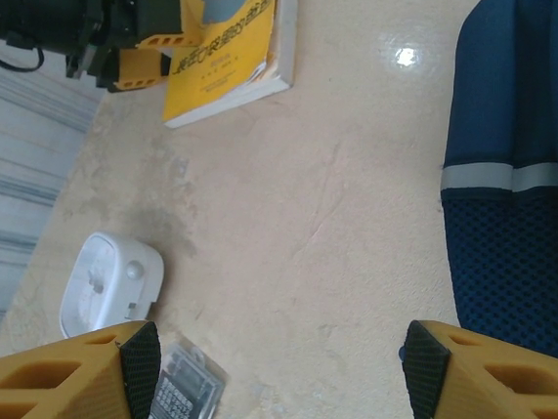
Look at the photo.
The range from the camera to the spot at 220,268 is 0.285 m.
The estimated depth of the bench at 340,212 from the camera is 0.236 m.
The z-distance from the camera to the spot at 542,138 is 0.152 m.
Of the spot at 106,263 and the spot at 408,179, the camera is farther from the spot at 106,263.
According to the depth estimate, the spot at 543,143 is 0.152 m from the camera.
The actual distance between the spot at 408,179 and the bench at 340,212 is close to 0.045 m.
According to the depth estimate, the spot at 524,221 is 0.150 m from the camera.
